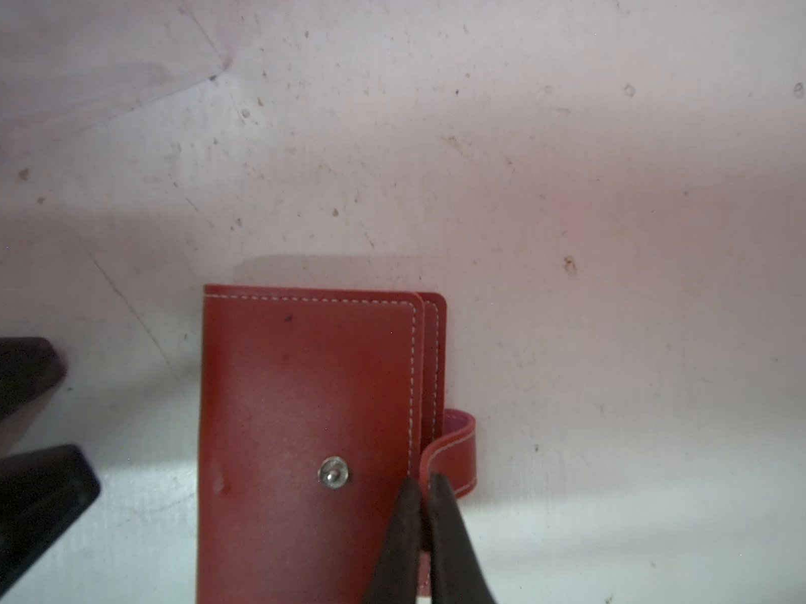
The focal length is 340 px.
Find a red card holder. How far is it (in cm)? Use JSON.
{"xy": [325, 364], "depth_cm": 10.3}
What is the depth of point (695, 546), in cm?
14.0
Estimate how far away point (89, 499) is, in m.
0.077
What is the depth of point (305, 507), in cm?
10.3
